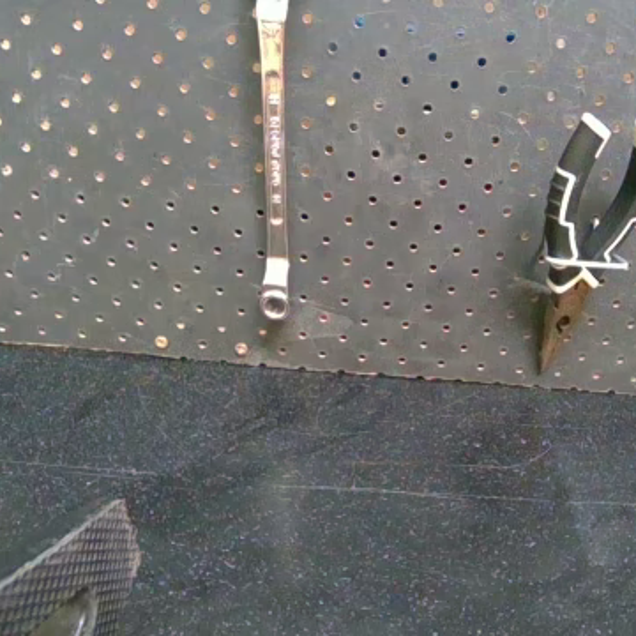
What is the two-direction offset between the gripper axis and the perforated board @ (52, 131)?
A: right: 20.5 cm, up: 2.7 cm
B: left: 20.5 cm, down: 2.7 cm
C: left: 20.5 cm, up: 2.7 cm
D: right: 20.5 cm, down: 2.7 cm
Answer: C
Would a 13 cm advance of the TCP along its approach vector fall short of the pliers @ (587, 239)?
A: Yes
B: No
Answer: A
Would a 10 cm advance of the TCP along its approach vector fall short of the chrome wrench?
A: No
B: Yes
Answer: B
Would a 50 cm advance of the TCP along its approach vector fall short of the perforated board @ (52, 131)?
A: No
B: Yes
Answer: A
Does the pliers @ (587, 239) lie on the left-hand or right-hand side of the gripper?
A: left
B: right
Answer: B
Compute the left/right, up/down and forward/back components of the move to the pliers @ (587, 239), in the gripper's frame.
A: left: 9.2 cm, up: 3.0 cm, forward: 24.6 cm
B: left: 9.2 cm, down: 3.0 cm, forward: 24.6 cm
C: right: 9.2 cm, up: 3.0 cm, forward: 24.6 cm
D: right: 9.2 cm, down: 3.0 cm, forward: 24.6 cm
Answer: D
